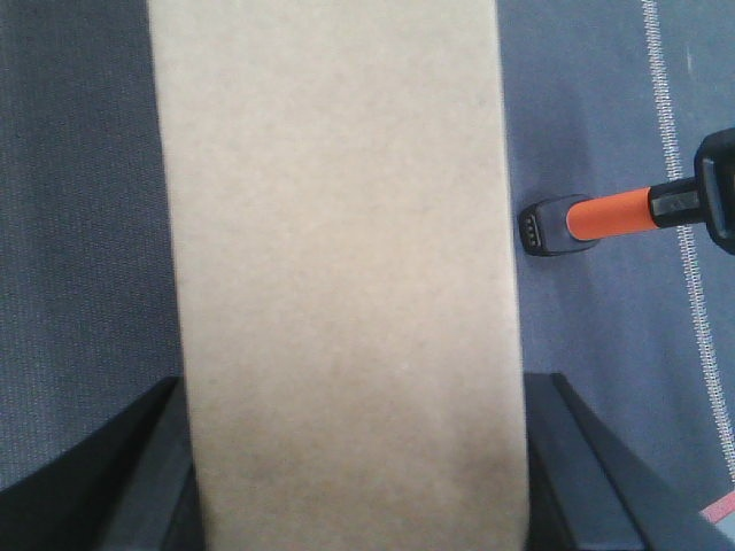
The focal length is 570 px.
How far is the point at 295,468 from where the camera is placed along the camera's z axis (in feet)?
0.244

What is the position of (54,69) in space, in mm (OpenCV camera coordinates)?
(-155, -93, 291)

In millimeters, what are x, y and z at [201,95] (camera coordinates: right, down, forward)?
(-21, -20, 75)

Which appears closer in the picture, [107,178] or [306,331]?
[306,331]

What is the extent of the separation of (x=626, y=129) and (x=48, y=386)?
54.0 centimetres

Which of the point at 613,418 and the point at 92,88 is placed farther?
the point at 613,418

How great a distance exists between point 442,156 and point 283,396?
3.8 centimetres

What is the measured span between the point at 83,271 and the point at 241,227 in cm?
24.4

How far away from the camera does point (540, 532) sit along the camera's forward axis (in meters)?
0.070

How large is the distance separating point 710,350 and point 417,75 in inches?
25.86

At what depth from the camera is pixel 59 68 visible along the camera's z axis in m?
0.292

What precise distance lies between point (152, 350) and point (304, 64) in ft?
0.842

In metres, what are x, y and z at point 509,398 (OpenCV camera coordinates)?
(0.019, 0.019, 0.074)

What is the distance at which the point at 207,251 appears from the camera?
7.5 cm

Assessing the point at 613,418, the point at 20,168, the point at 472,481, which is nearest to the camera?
the point at 472,481

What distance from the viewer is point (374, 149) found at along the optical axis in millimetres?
75

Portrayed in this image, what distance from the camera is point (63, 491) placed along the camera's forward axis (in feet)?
0.216

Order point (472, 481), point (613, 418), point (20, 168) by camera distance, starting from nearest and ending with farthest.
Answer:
point (472, 481), point (20, 168), point (613, 418)

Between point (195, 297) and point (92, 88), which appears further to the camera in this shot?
point (92, 88)

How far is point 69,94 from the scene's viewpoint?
29.3 cm

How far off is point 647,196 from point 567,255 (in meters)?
0.087

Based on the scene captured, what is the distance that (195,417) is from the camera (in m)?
0.075

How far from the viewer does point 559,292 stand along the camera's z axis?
18.97 inches
